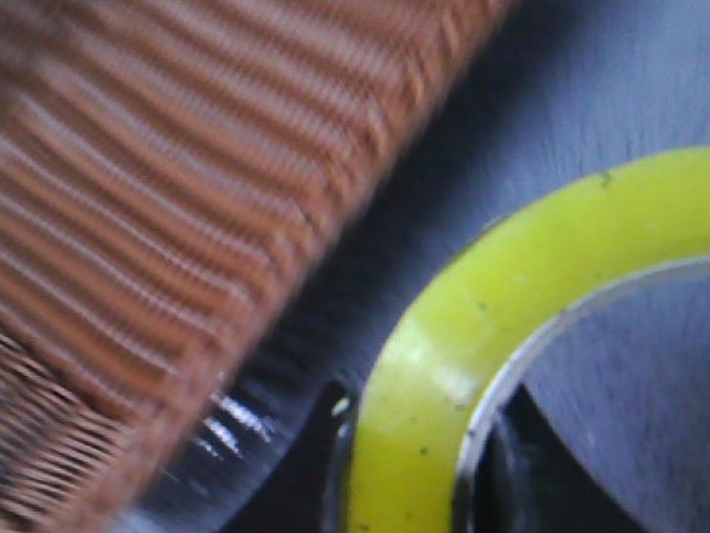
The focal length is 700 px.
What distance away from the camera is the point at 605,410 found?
25.8cm

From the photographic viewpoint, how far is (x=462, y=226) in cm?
29.4

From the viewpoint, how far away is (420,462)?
9.1cm

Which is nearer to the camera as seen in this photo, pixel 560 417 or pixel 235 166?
pixel 560 417

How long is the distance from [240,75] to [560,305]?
275 mm

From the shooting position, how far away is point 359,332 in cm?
29.4

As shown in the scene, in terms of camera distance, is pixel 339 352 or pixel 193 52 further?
pixel 193 52

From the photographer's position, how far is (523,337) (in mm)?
91

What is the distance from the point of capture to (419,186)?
30.4 cm

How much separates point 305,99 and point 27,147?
14.6cm

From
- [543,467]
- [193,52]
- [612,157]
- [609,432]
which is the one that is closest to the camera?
[543,467]

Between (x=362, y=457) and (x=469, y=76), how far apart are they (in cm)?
25.0

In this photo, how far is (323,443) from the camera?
0.310 feet

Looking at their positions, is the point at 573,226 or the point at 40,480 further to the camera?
the point at 40,480

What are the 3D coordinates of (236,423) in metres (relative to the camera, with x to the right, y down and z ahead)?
(-0.049, 0.065, 0.297)

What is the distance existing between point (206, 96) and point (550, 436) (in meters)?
0.284

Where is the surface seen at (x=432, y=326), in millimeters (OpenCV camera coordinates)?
(10, 8, 94)

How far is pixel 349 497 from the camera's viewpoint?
0.305 feet

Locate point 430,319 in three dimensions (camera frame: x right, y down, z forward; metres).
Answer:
(0.010, 0.007, 0.095)

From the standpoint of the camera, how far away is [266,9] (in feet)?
1.120

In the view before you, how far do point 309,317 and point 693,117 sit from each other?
0.180 metres

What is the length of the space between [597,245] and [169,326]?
0.804ft

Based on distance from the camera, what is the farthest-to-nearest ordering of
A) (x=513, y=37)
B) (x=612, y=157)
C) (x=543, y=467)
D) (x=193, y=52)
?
(x=193, y=52), (x=513, y=37), (x=612, y=157), (x=543, y=467)
